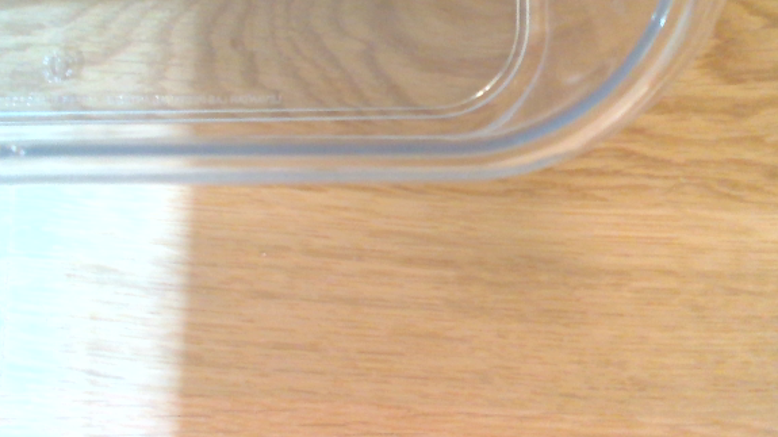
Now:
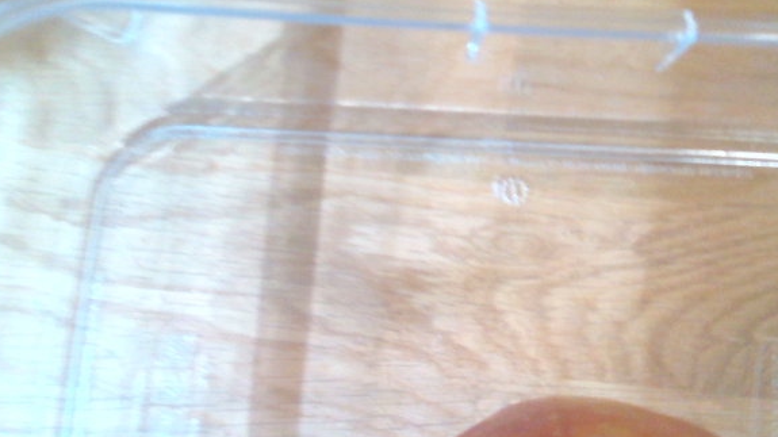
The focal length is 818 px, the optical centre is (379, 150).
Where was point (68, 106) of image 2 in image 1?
out of view
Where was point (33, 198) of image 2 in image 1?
out of view
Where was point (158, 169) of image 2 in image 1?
out of view
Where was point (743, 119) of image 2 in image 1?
out of view
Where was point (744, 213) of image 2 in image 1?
out of view
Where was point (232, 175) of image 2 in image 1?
out of view
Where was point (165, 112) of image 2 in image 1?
out of view
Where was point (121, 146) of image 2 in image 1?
out of view
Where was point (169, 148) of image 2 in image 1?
out of view
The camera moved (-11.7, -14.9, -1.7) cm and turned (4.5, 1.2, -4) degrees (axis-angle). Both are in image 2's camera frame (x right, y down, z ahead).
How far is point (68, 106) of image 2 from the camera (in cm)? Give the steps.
In image 1: out of view, so can't triangulate
Depth ~ 30.2 cm
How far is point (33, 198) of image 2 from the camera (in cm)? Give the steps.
In image 1: out of view, so can't triangulate
Depth ~ 30.0 cm
